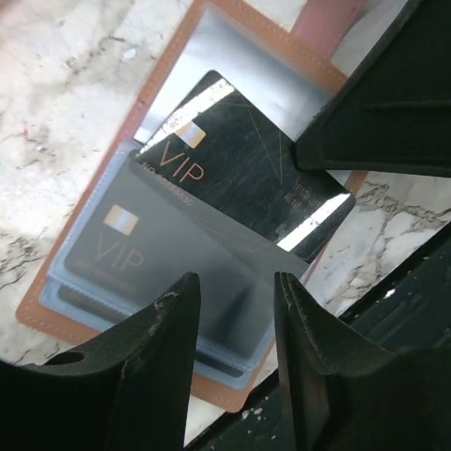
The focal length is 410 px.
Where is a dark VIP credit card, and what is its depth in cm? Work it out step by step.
Location: (217, 149)
Endpoints: (172, 113), (330, 236)
Apparent size = sqrt((330 - 172)^2 + (236 - 113)^2) = 200 px
True size: about 8.6 cm
Depth = focal length * true size / apparent size = 410 * 8.6 / 200 = 17.6 cm
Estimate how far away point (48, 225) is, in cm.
16.5
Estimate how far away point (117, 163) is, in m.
0.17
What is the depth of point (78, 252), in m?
0.16
